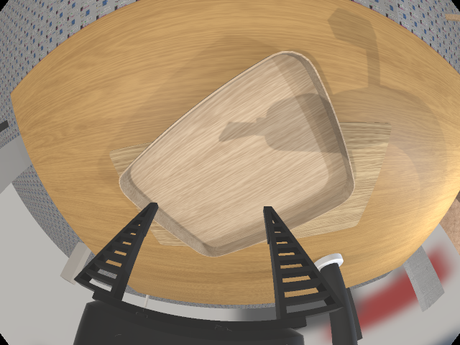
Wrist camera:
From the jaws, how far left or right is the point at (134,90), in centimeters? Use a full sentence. Measured sideways from the fingers, the position of the point at (134,90) is 11 centimeters left.
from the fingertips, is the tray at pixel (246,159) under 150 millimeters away Yes
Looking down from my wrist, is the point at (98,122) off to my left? Yes
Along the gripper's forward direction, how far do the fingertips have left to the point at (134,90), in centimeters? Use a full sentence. Along the tool axis, the point at (134,90) sits beyond the tool tip by 10 centimeters.
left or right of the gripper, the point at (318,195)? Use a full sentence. With the gripper as reference, the point at (318,195) sits to the right.
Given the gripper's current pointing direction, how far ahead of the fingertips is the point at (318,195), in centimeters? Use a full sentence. The forward distance from the fingertips along the gripper's pointing direction to the point at (318,195) is 10 centimeters.
